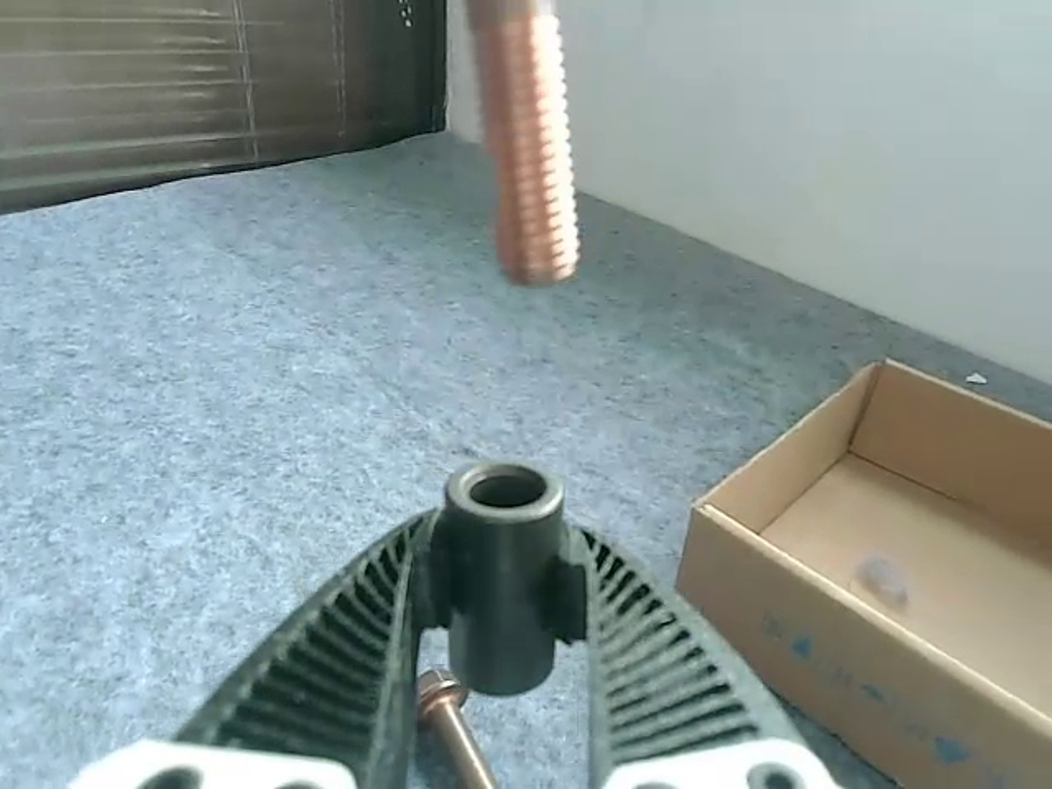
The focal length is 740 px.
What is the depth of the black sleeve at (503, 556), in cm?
11.8
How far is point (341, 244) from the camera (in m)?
0.520
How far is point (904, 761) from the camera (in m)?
0.212
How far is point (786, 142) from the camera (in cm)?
48.6
